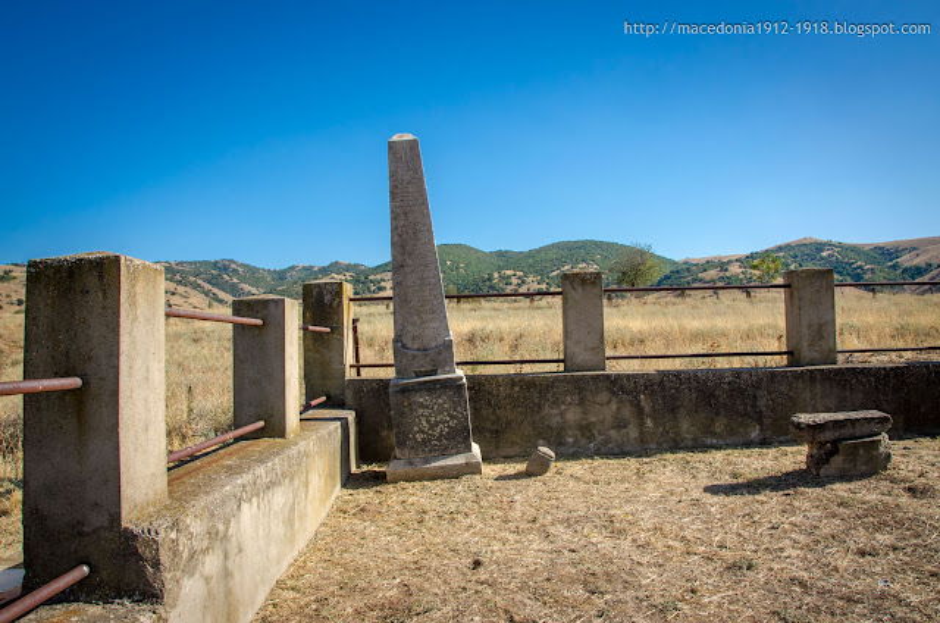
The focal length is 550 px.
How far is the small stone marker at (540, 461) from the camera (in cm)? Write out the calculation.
Edge pixels: (526, 462), (555, 462)
Real size across the view ~ 29.0 cm
Apparent size = 555 - 526 = 29 px
Distance = focal length * real size / apparent size = 550 * 29.0 / 29 = 550.0 cm
